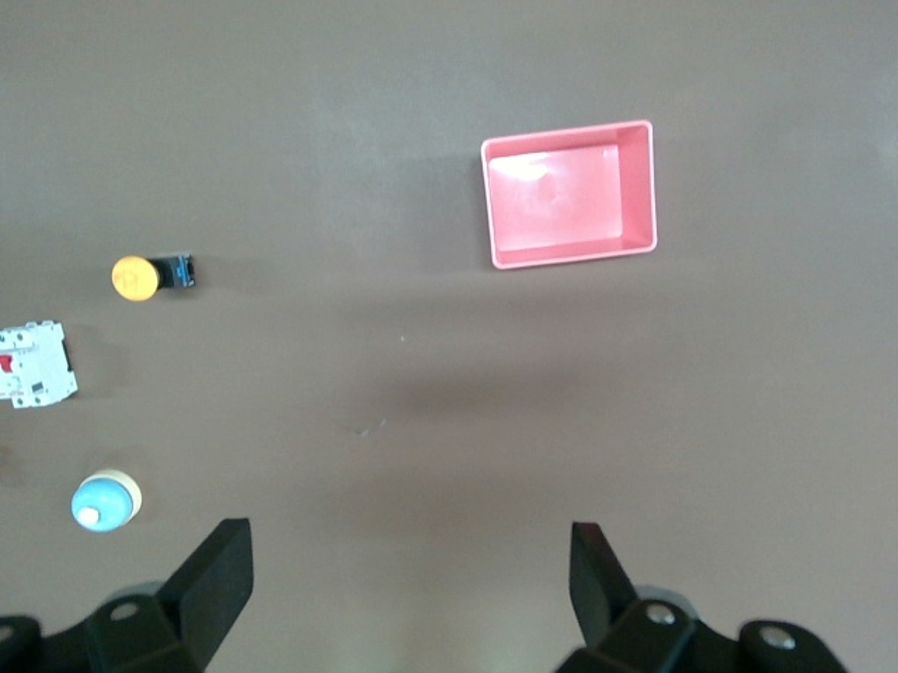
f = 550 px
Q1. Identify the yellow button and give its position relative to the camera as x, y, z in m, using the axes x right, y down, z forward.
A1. (-0.267, -0.052, 0.455)

